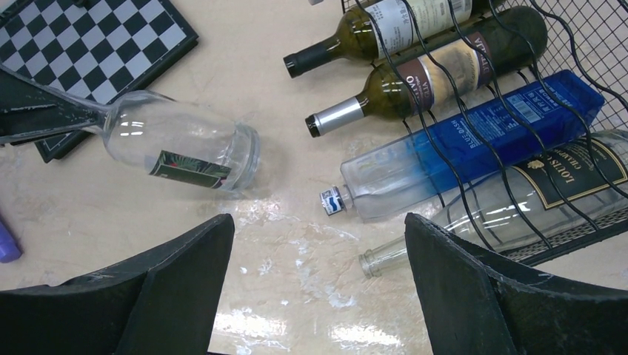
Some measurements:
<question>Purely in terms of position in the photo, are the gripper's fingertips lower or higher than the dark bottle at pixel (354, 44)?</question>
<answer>lower</answer>
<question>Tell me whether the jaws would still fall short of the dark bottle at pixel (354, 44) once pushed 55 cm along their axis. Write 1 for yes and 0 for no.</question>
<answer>0</answer>
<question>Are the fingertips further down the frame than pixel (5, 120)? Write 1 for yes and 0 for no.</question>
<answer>1</answer>
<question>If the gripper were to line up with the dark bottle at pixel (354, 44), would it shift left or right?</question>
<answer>right</answer>
